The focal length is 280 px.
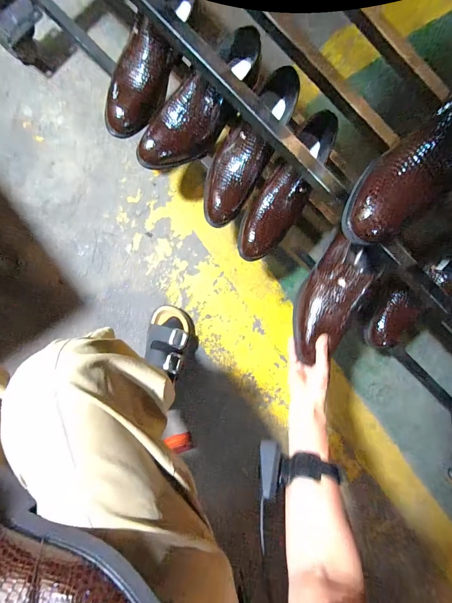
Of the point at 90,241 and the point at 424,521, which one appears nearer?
the point at 90,241

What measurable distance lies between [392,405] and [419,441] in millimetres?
132

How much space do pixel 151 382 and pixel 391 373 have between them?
691 mm

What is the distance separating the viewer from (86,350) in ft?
0.918

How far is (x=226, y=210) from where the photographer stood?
0.538 meters

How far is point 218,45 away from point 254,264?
0.444 meters

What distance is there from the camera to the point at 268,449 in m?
0.403

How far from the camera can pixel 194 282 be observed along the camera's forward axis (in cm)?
70.1

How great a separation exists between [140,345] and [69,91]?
2.005ft

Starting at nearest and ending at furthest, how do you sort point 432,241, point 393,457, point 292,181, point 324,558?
point 324,558
point 292,181
point 432,241
point 393,457

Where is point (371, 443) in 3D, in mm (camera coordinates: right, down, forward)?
(392, 383, 765)

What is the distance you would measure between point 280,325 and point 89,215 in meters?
0.532

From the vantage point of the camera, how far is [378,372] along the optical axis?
2.511ft

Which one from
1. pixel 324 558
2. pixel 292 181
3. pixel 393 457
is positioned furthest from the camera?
pixel 393 457

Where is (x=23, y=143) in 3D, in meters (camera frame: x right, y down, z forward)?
(-0.460, -0.358, 0.645)

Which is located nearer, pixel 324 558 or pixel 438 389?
pixel 324 558

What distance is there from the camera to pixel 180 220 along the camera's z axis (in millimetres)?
691

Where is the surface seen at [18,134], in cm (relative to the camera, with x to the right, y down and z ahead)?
(-46.9, -37.7, 64.1)

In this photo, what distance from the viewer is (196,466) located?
2.197ft

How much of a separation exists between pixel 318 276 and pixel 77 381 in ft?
1.319

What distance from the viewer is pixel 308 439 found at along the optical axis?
0.406m

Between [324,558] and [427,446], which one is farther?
[427,446]

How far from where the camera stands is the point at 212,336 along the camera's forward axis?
70.8cm
